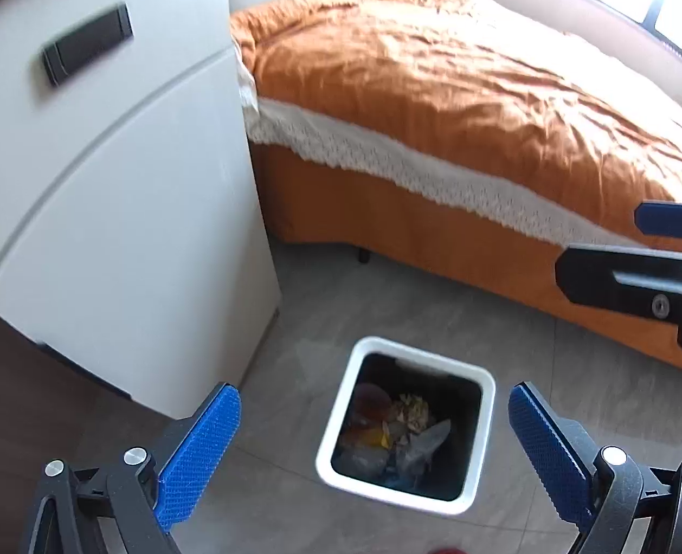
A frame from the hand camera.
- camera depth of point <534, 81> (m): 0.525
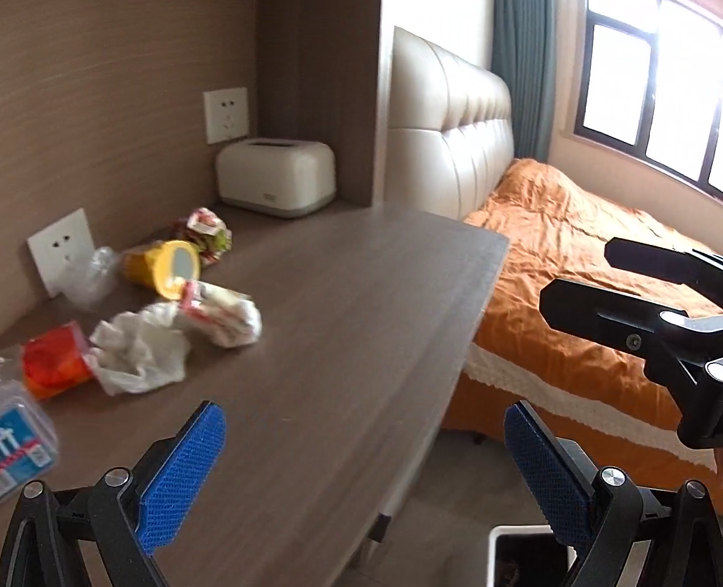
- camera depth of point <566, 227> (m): 1.203
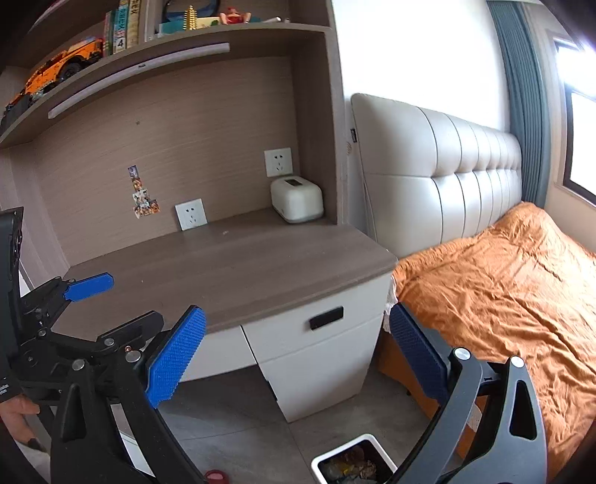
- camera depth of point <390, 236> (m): 0.736
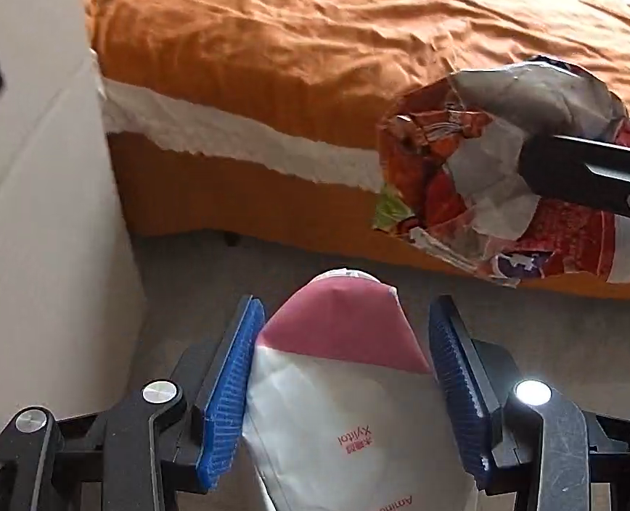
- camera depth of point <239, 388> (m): 0.097
